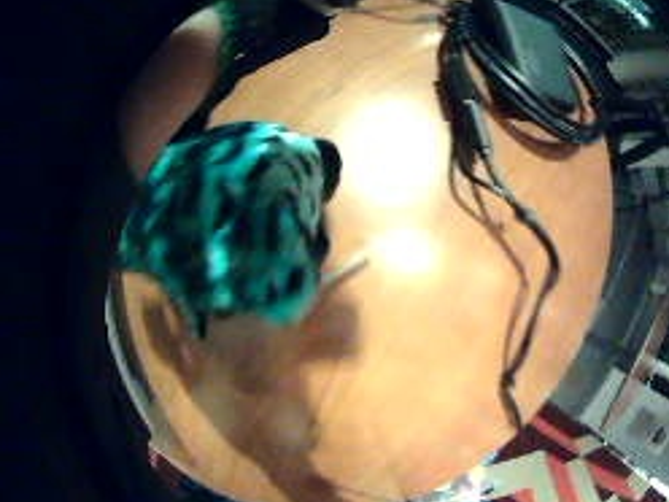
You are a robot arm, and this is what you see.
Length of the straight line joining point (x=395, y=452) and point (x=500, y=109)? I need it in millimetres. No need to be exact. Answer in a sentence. As the crow flies, point (x=395, y=452) to point (x=500, y=109) is 290 millimeters.
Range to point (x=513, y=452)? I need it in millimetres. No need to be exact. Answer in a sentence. In camera coordinates, point (x=513, y=452) has a depth of 641 millimeters.
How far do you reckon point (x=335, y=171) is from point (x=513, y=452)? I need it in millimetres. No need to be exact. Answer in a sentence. A straight line from point (x=335, y=171) to point (x=513, y=452) would be 1760 millimeters long.
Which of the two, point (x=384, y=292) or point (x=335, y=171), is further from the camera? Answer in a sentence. Out of point (x=384, y=292) and point (x=335, y=171), the one further from the camera is point (x=384, y=292).
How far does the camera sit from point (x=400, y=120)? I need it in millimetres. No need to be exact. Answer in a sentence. Point (x=400, y=120) has a depth from the camera of 114 millimeters.
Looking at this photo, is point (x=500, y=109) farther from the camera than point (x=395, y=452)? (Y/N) N
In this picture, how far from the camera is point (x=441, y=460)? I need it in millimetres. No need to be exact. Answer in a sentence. From the lens, point (x=441, y=460) is about 136 millimeters away.
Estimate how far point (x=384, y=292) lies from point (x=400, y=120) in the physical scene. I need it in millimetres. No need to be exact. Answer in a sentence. In the real scene, point (x=400, y=120) and point (x=384, y=292) are separated by 103 millimeters, point to point.
